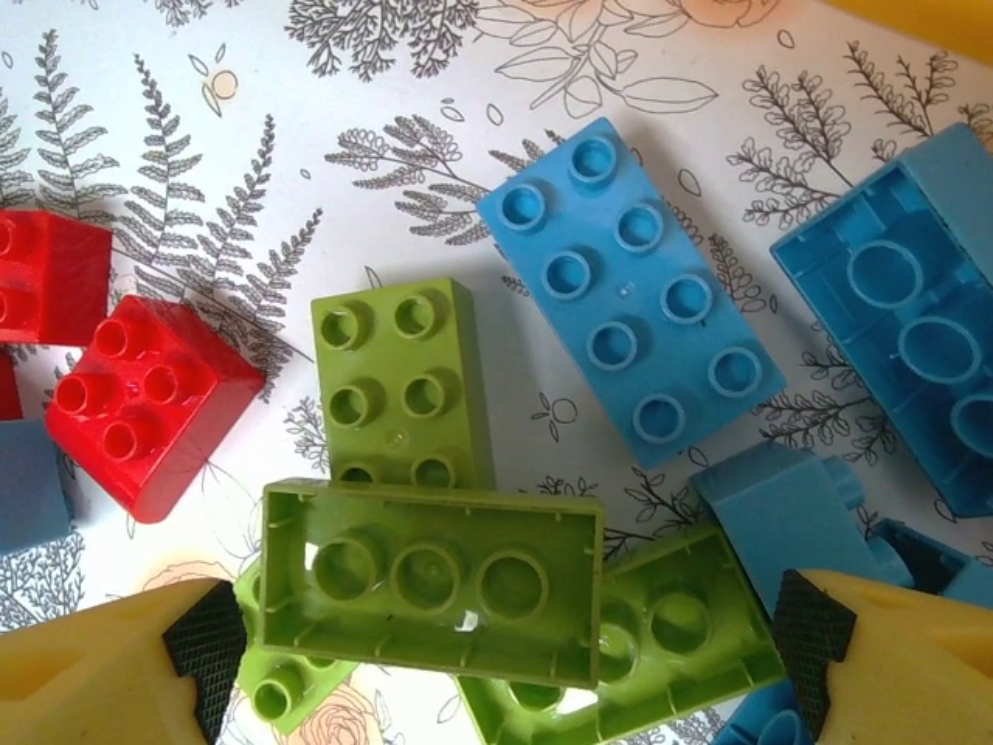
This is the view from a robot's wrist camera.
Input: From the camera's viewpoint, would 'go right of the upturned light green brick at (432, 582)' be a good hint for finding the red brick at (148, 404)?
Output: no
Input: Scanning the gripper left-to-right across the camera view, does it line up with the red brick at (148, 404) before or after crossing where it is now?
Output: before
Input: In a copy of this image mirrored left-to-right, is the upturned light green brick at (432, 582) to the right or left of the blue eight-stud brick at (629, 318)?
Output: right
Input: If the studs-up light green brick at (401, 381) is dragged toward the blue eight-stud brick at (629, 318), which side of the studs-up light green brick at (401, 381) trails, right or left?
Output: left
